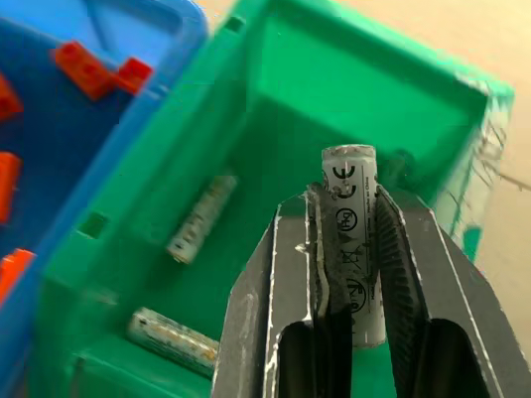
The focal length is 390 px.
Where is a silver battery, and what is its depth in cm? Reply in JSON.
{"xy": [185, 244], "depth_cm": 17.9}
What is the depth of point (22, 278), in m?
0.117
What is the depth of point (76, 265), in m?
0.112
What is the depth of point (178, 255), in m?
0.177
